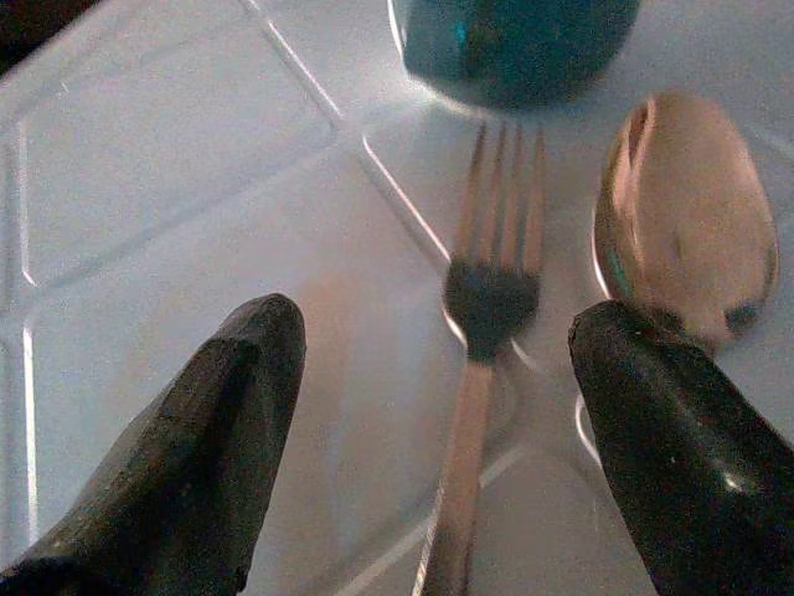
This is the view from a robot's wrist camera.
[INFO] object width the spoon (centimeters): 4
